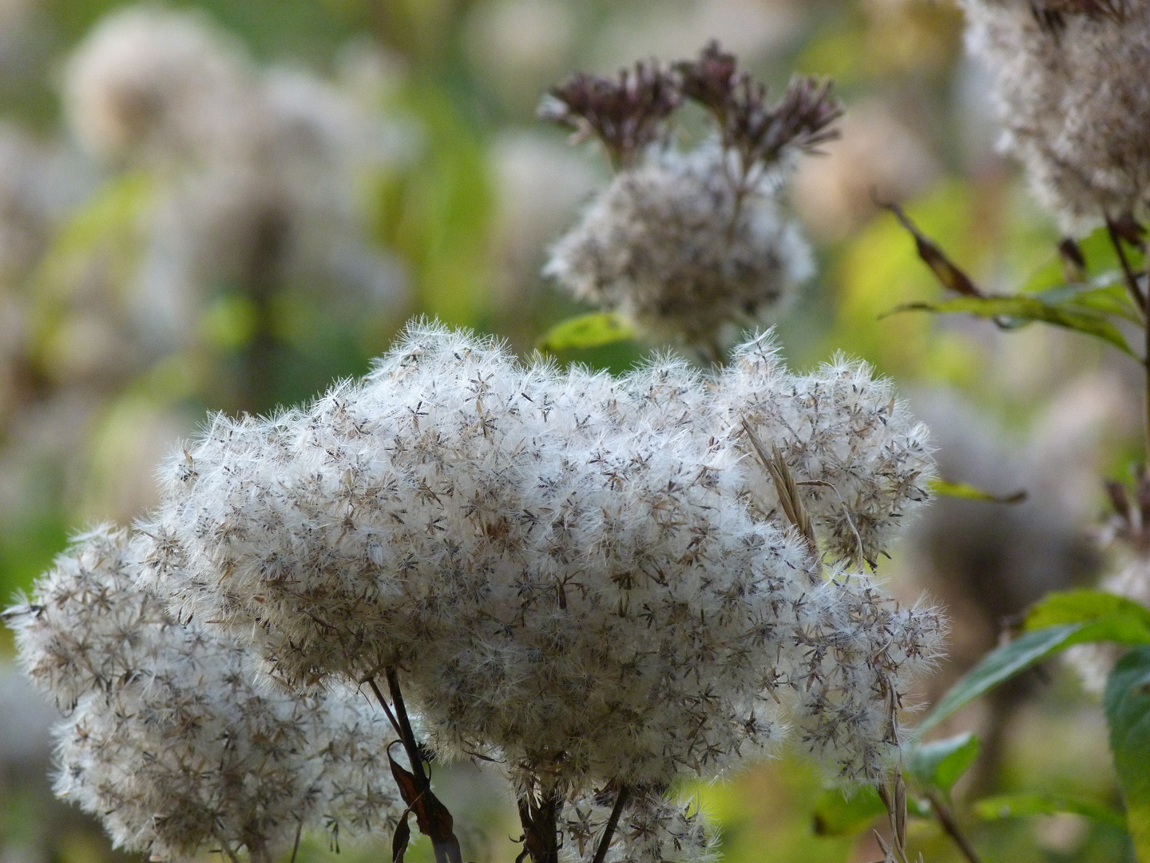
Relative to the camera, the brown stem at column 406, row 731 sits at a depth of 21.9 cm.
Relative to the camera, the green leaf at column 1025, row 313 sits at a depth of 29.8 cm.
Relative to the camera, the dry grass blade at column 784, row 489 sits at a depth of 22.7 cm.
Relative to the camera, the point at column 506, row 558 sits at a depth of 21.3 cm.
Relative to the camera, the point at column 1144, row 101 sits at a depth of 27.3 cm.
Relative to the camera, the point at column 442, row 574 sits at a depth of 21.2 cm.
